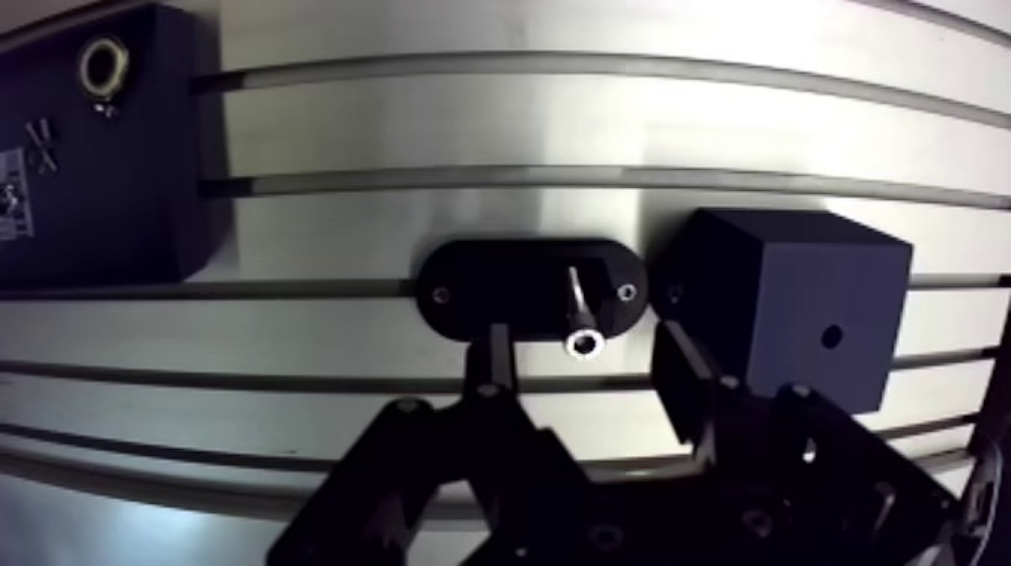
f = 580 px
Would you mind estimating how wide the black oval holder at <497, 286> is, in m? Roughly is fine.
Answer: Around 0.04 metres, I'd say.
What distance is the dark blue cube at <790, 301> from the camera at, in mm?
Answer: 189 millimetres, roughly.
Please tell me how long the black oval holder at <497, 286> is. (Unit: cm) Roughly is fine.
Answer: around 10 centimetres
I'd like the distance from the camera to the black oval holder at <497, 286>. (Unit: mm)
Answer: That's 247 millimetres.
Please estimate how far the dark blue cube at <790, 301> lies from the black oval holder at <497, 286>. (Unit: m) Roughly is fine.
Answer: Estimated: 0.12 metres.
